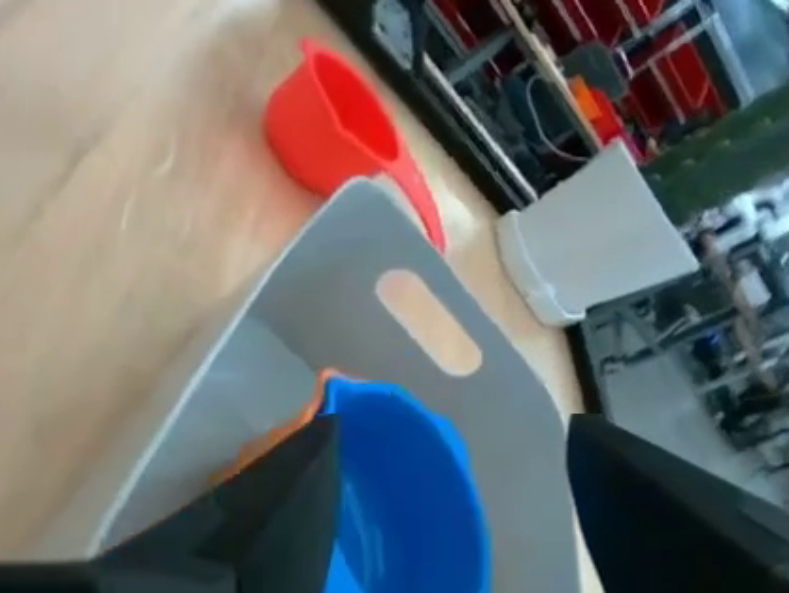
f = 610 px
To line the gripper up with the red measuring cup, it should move 41 millimetres to the left and 40 millimetres up.
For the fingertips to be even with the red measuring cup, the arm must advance 229 millimetres.
